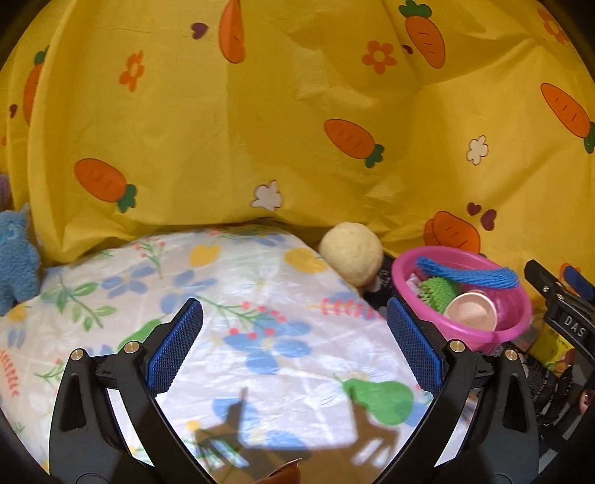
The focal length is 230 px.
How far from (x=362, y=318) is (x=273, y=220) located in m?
0.33

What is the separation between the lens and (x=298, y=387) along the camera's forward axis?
0.668ft

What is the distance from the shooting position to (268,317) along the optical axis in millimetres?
293

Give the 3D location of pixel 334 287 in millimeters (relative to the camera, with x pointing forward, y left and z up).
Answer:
(354, -64, -81)

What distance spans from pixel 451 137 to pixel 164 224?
2.217 ft

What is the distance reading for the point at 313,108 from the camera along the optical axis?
443 millimetres

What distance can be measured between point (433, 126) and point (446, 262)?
0.34 meters

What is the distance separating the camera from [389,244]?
61.9cm

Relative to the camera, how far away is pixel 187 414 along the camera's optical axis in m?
0.15

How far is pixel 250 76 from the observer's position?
29.6 cm

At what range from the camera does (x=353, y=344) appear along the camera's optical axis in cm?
25.7

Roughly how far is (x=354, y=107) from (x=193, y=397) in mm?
589

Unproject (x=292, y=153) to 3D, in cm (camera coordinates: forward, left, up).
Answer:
(43.7, 0.5, 16.9)

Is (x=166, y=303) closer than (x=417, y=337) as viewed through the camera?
No

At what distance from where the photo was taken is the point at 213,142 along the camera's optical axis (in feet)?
1.06

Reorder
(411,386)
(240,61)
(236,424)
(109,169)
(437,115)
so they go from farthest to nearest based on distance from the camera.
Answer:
(437,115), (109,169), (240,61), (411,386), (236,424)

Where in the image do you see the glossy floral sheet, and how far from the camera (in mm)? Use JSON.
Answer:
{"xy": [242, 298], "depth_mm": 317}

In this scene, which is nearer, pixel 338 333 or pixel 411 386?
pixel 411 386
